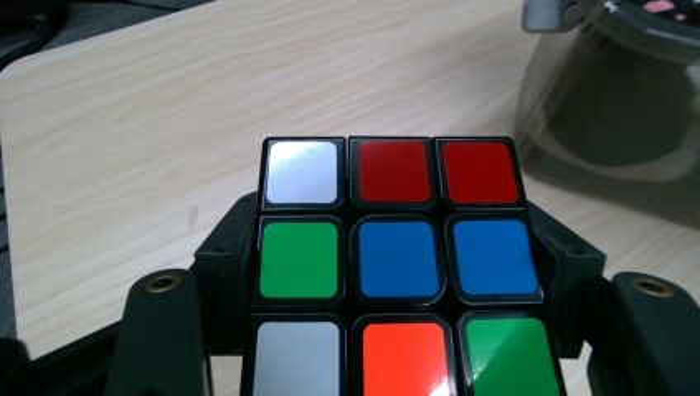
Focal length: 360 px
nearer the camera, the spot at (595,179) or the cube at (395,264): the cube at (395,264)
nearer the camera, the spot at (398,363) or the tub at (610,116): the spot at (398,363)
nearer the camera, the spot at (27,301) or the spot at (260,312): the spot at (260,312)
nearer the camera, the spot at (413,109) or the spot at (116,205): the spot at (116,205)
the spot at (116,259) observed depth: 22.7 cm
straight-line distance the cube at (395,264) to the tub at (610,116): 17.3 cm
the spot at (116,259) distance from the spot at (413,109): 23.5 cm
